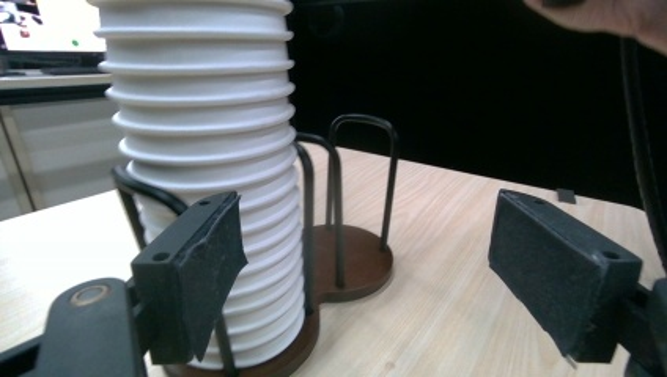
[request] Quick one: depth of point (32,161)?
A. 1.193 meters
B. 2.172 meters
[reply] A. 1.193 meters
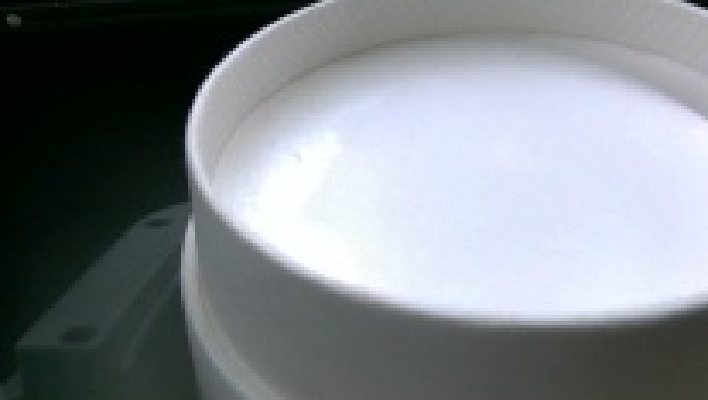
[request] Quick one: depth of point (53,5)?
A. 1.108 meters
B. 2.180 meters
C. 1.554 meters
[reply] A. 1.108 meters
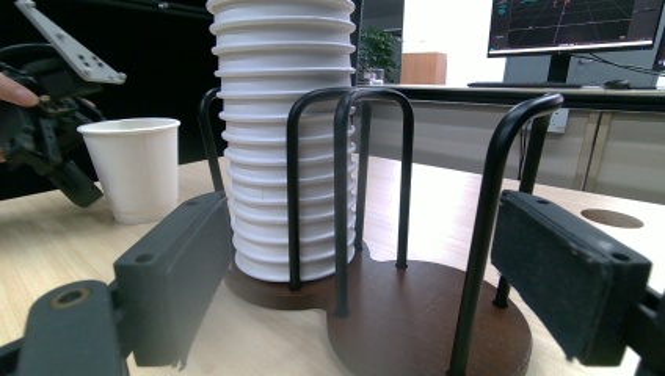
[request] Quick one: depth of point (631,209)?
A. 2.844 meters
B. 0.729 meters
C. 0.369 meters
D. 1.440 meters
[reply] C. 0.369 meters
